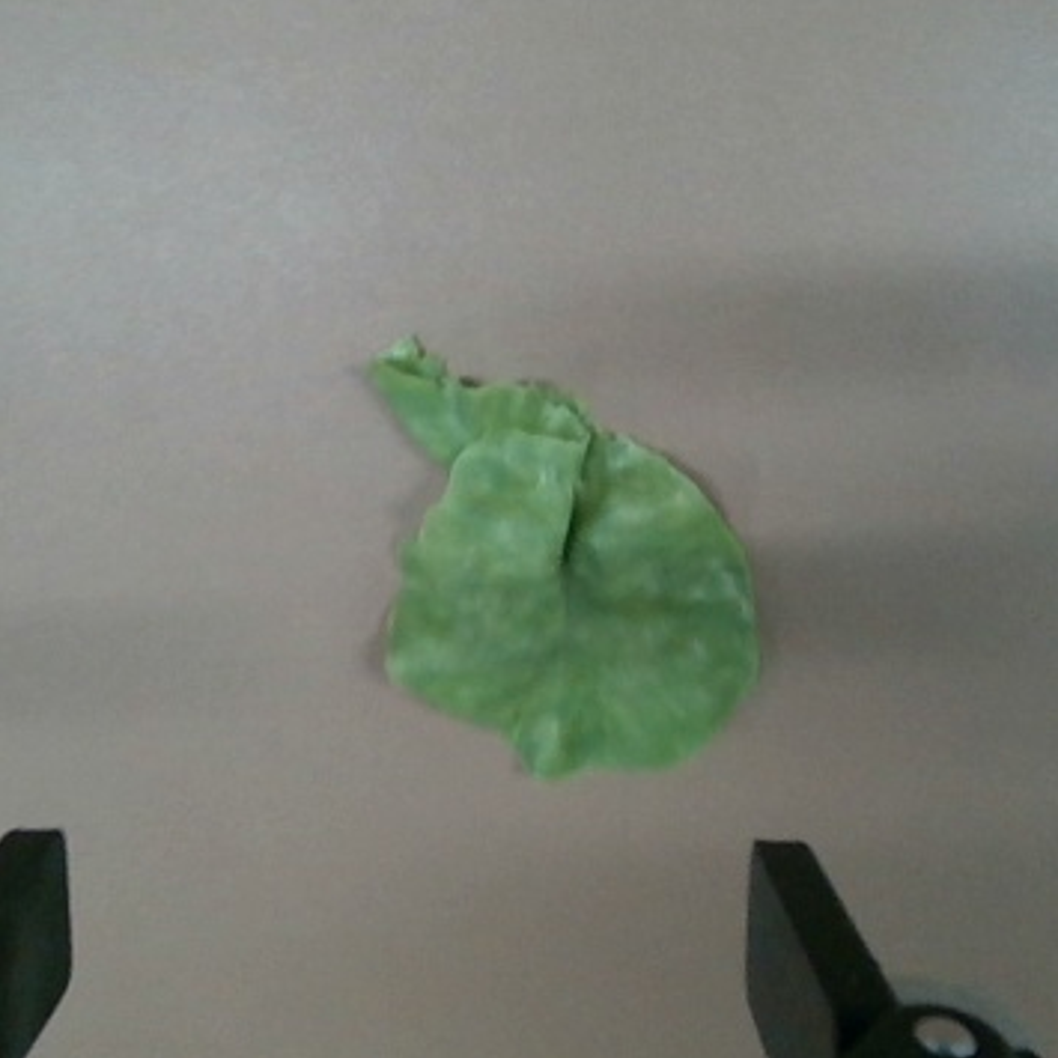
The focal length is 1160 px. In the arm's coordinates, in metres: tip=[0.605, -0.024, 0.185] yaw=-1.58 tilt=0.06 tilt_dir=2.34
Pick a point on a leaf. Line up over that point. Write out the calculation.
Leaf: at (576, 582)
Spot straight below the gripper: (475, 591)
Offset right in the image ≈ 0.030 m
Offset up in the image ≈ 0.002 m
Image right, in the arm's axes = (cos(yaw), sin(yaw)) = (cos(-1.58), sin(-1.58)) = (-0.009, -1.000)
Image up, in the arm's axes = (-sin(yaw), cos(yaw)) = (1.000, -0.009)
Move = offset right · image right + offset up · image up = 0.030 · (-0.009, -1.000) + 0.002 · (1.000, -0.009) = (0.002, -0.030) m
New position = tip + move = (0.605, -0.024) + (0.002, -0.030) = (0.607, -0.054) m
Distance to move = √(0.002² + (-0.030)²) = 0.030 m
Lined up already (within 0.02 m)? 0.030 ≥ 0.02, so no
